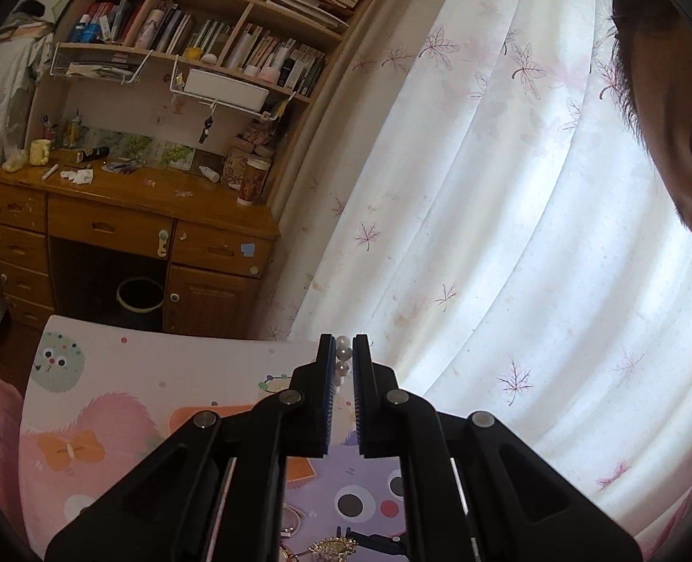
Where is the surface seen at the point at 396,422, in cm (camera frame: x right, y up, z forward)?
(1.4, -3.9, 6.8)

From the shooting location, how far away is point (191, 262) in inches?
32.42

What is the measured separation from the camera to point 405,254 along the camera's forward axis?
55.4cm

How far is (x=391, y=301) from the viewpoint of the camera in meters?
0.56

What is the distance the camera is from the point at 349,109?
69.6 centimetres

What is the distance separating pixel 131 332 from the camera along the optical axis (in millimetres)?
399

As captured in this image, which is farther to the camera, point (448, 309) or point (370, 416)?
point (448, 309)

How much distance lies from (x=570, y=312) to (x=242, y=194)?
1062 mm

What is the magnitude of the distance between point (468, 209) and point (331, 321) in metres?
0.43

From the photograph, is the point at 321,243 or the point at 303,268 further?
the point at 303,268

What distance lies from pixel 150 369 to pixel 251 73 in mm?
1033

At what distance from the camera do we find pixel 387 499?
350 millimetres

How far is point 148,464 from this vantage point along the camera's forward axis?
0.04 m

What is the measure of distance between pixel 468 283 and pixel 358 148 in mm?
396

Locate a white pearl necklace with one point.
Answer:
[343,353]

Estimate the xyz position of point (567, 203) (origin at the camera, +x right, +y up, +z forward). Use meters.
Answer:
(0.297, 0.099, 0.276)

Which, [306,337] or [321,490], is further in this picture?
[306,337]

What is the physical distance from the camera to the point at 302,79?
905 mm
